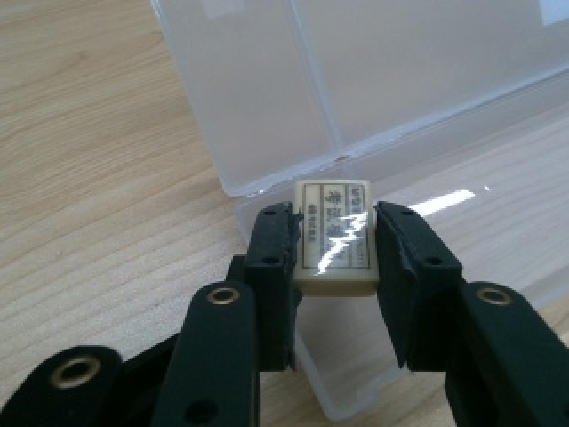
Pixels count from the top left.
Operator: between the spot at <47, 317> and the small cream eraser at <333, 239> which is further from camera
A: the spot at <47, 317>
B: the small cream eraser at <333, 239>
Robot: A
Operator: I want to know how far the spot at <477, 267> is from the camera.
A: 13.3 centimetres
B: 22.7 centimetres
Robot: A
Operator: What's the camera depth reading for the spot at <29, 68>?
A: 19.7 centimetres
B: 12.2 centimetres
C: 51.2 centimetres
D: 31.7 centimetres
Robot: A
Operator: distance camera the spot at <429, 40>
A: 29.5 centimetres
B: 14.1 centimetres
C: 61.7 centimetres
Robot: B
Operator: Can you tell how far the spot at <452, 290> is from the camera?
A: 3.4 centimetres
B: 7.3 centimetres
Robot: B
Operator: How far away does the spot at <118, 251> sit from the point where this was shot?
A: 14.1 centimetres
B: 27.7 centimetres
Robot: A
Operator: If I'm looking through this camera, how far away is the spot at <505, 358>?
A: 5.3 centimetres
B: 10.2 centimetres
C: 19.4 centimetres
D: 36.9 centimetres
Robot: A
